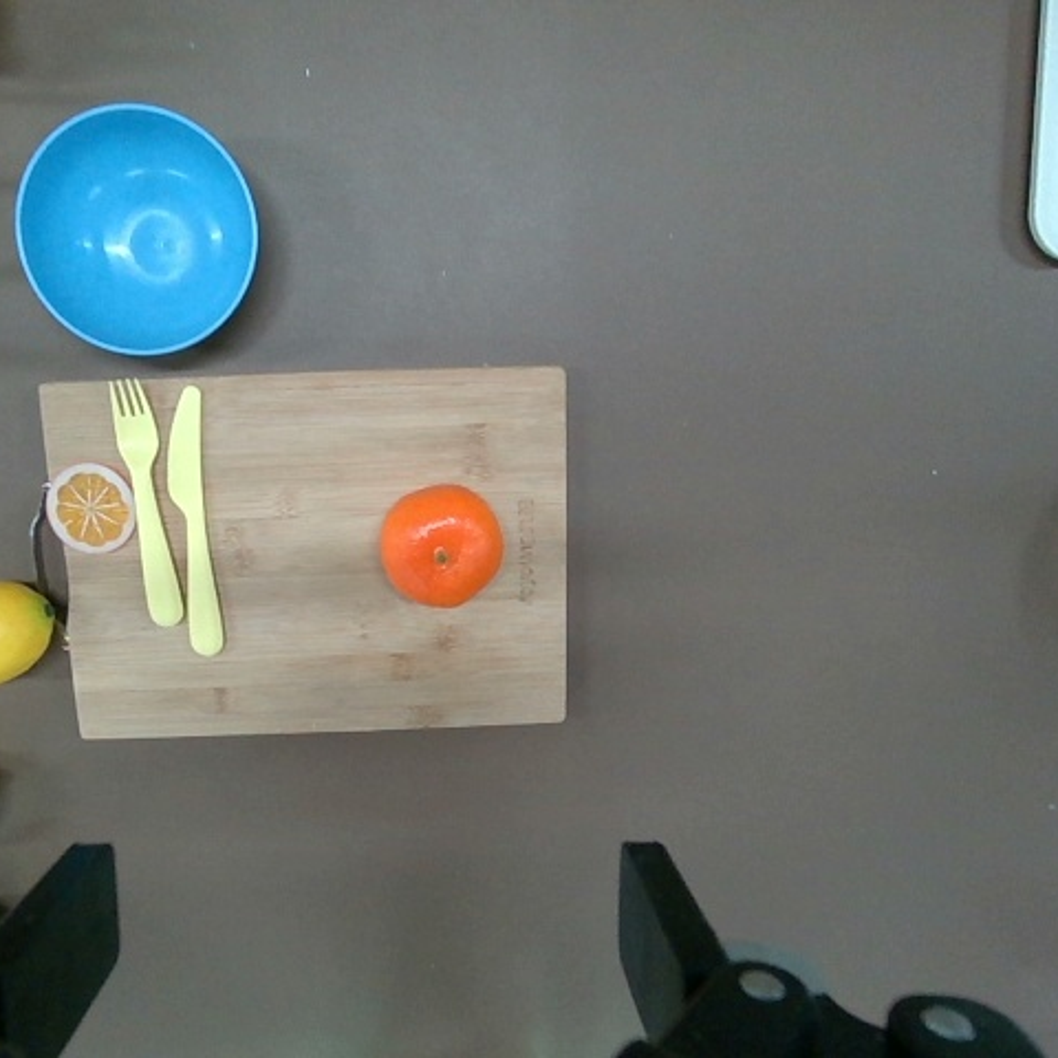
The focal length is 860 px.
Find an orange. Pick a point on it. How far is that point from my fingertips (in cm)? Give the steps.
Where the fingertips would meet: at (370, 861), depth ≈ 16.4 cm
Orange: at (444, 541), depth ≈ 49.6 cm
Ahead = object depth - fingertip depth = 49.6 - 16.4 = 33.2 cm
Right of the fingertips ≈ 2.2 cm
Down from the fingertips ≈ -6.1 cm
Straight-line distance = √(ahead² + right² + down²) = √(33.2² + 2.2² + (-6.1)²) = 33.8 cm
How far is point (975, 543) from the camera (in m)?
0.579
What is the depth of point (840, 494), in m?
0.570
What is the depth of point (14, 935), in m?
0.118
